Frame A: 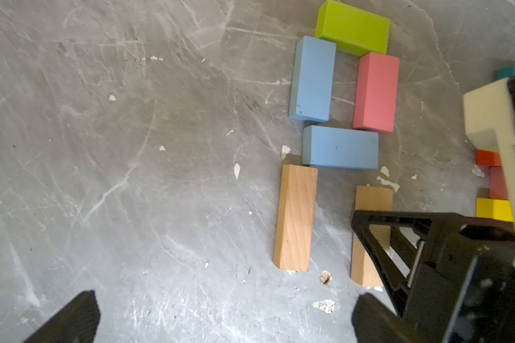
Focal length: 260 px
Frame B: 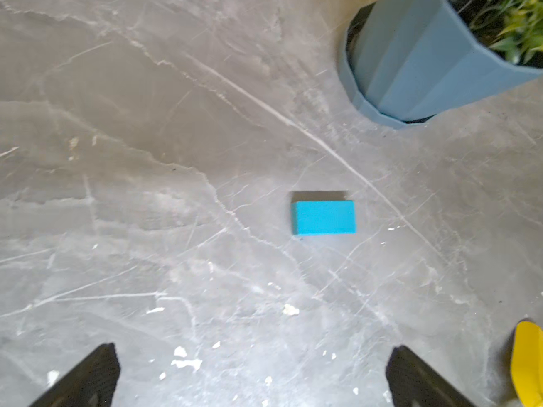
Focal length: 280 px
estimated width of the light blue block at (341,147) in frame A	3.0 centimetres
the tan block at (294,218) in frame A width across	2.8 centimetres
